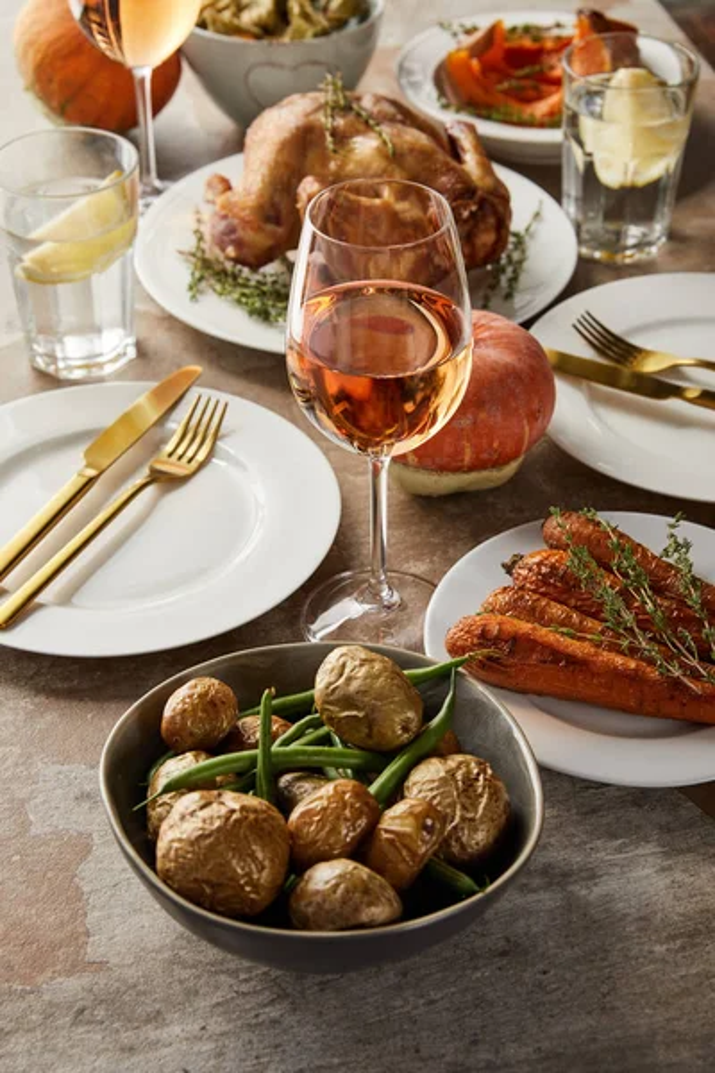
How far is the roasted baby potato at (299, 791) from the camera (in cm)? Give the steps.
Endpoints: (282, 811), (324, 775)
Physical span ≈ 2.3 cm
Apparent span = sqrt((324 - 282)^2 + (811 - 775)^2) = 55 px
Focal length ≈ 2240 px
Depth = focal length * physical span / apparent span = 2240 * 2.3 / 55 = 93.7 cm
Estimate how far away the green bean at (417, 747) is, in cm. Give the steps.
Endpoints: (456, 675), (370, 794)
Physical span ≈ 6.3 cm
Apparent span = sqrt((456 - 370)^2 + (794 - 675)^2) = 147 px
Depth = focal length * physical span / apparent span = 2240 * 6.3 / 147 = 96.0 cm
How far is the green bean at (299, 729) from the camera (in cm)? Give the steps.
Endpoints: (273, 746), (319, 717)
Physical span ≈ 2.4 cm
Apparent span = sqrt((319 - 273)^2 + (746 - 717)^2) = 54 px
Depth = focal length * physical span / apparent span = 2240 * 2.4 / 54 = 99.6 cm
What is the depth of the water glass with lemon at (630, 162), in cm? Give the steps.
Endpoints: (636, 33), (603, 261)
Physical span ≈ 15.0 cm
Apparent span = sqrt((636 - 603)^2 + (261 - 33)^2) = 230 px
Depth = focal length * physical span / apparent span = 2240 * 15.0 / 230 = 146.1 cm
